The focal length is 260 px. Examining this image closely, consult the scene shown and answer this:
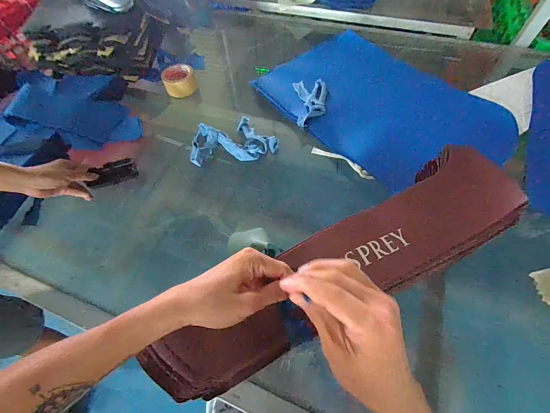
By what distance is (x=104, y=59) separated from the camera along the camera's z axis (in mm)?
781

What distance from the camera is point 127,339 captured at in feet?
0.806

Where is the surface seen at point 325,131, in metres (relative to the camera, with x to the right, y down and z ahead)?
(0.128, -0.190, 0.648)

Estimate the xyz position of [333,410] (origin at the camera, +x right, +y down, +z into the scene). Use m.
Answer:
(0.087, 0.303, 0.383)

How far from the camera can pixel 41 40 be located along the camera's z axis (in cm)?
72.7

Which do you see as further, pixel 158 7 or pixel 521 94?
pixel 158 7

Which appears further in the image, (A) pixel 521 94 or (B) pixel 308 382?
(A) pixel 521 94

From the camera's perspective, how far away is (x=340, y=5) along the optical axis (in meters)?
0.964

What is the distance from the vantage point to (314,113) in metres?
0.651

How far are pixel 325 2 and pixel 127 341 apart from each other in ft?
3.930

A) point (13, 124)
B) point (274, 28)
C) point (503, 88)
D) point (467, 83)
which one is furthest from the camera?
point (274, 28)

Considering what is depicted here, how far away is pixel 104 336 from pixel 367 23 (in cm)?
120.3

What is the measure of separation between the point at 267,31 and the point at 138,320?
1.165 m

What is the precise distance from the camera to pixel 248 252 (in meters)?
0.280

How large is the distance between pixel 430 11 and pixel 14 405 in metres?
1.313

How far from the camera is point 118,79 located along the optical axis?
30.60 inches

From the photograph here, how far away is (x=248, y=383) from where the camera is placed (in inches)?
16.37

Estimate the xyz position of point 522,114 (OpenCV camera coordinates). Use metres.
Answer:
(0.641, -0.237, 0.665)

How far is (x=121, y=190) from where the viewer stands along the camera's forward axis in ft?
1.955

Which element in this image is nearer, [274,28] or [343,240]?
[343,240]

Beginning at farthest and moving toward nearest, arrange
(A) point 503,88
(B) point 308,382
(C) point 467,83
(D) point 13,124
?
(C) point 467,83, (A) point 503,88, (D) point 13,124, (B) point 308,382

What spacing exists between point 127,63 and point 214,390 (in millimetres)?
887

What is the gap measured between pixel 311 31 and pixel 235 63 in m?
0.357
